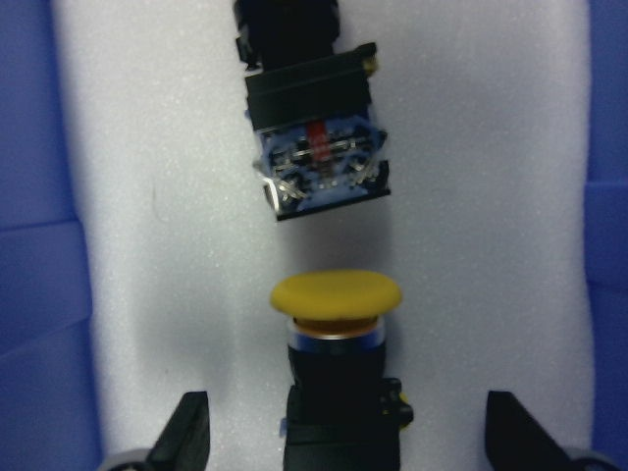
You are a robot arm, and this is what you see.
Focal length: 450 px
Input: how far left or right do the fingers have to go to be in line with the yellow button
(Unit: centimeters)
Output: left: 0.8 cm
Input: camera image wise should i go up or down to be aiming at the yellow button
Output: up
